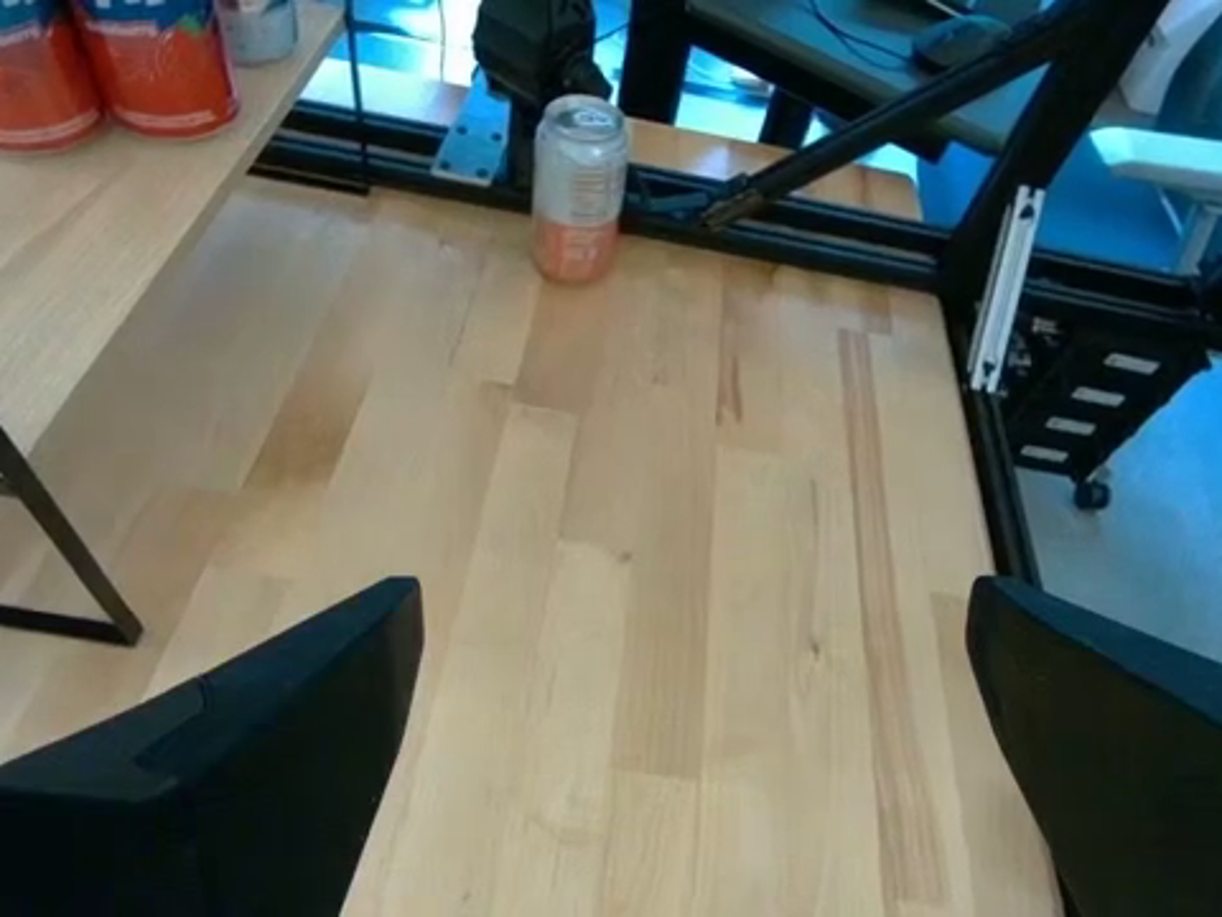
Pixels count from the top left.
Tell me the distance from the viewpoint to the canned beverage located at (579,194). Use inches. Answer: 22.5 in.
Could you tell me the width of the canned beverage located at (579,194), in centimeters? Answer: 6.1 cm.
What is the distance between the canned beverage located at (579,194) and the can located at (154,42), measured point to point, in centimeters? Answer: 26.7 cm.
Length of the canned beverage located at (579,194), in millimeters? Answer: 128 mm.
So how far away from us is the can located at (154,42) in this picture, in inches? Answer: 15.6 in.
